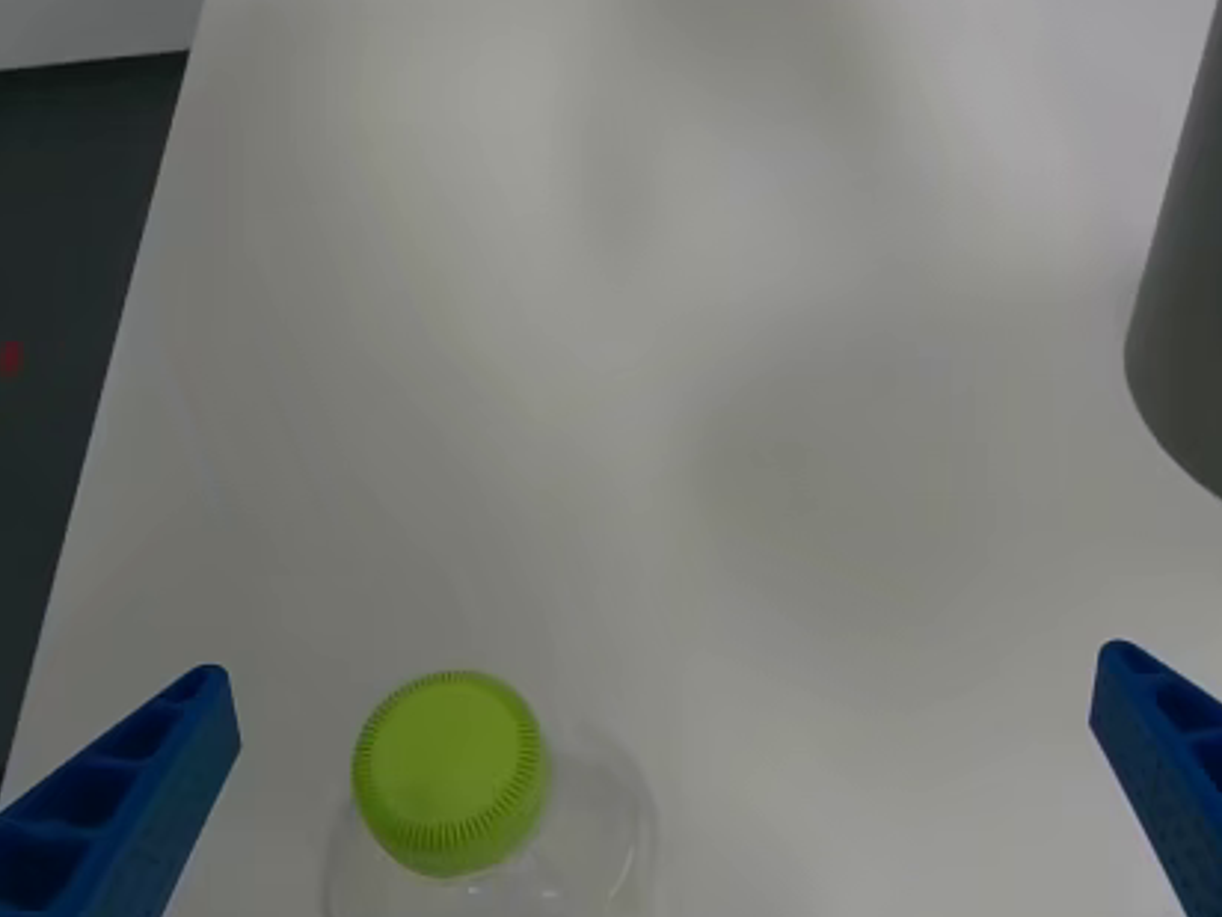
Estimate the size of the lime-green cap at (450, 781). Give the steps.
Physical size ≈ 3.1 cm
Edge pixels: (450, 672), (450, 873)
Size in the image = 873 - 672 = 201 px
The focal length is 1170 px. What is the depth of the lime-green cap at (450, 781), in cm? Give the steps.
Distance from the camera = focal length * physical size / size in the image = 1170 * 3.1 / 201 = 18.0 cm
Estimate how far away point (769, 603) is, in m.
0.43
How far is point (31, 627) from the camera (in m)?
1.28
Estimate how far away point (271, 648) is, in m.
0.42
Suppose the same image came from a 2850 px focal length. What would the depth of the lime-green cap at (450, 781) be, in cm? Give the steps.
Distance from the camera = focal length * physical size / size in the image = 2850 * 3.1 / 201 = 44.0 cm
